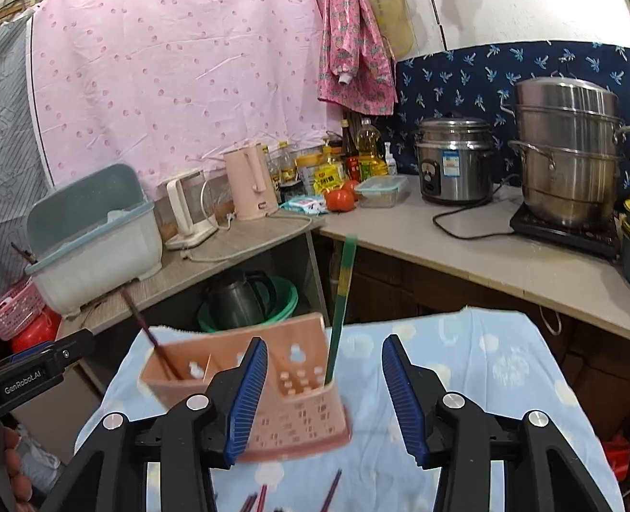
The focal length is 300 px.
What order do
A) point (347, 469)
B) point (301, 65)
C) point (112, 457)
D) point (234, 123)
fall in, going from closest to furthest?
1. point (112, 457)
2. point (347, 469)
3. point (234, 123)
4. point (301, 65)

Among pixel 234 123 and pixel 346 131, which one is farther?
pixel 346 131

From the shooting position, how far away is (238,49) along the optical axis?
35.35 inches

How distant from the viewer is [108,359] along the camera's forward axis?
23.91 inches

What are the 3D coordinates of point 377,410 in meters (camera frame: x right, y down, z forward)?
(0.072, 0.181, 0.312)

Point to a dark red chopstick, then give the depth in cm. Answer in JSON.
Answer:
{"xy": [150, 334], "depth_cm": 27.7}

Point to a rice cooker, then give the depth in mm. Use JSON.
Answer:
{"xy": [455, 160], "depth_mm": 738}

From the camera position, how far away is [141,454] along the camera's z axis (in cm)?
5.9

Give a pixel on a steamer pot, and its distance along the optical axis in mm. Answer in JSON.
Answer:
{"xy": [567, 155], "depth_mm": 404}

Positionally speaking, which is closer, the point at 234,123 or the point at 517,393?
the point at 517,393

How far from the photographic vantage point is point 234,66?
91.4 cm

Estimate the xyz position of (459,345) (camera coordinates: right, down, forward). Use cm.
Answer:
(19.6, 11.9, 35.8)

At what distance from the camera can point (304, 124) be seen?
1184 millimetres

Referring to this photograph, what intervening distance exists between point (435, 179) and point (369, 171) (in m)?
0.317

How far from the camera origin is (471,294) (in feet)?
1.935

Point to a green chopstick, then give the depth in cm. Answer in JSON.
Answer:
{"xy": [338, 304], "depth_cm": 19.9}

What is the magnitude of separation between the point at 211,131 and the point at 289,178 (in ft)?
1.173

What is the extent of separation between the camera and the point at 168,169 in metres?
0.875

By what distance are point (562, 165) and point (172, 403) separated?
73.8 centimetres

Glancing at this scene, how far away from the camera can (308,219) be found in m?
0.849

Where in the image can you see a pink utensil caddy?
(274,380)

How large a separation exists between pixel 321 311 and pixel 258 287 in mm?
232
